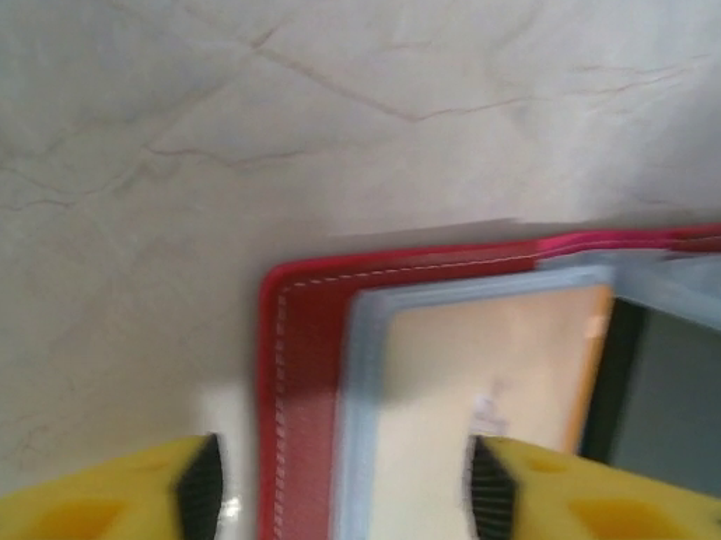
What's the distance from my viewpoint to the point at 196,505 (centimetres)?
8.0
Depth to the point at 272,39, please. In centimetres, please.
8.0
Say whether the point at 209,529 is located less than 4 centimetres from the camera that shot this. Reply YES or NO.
NO
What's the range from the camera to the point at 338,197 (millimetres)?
94
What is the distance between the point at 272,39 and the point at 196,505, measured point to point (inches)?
2.7
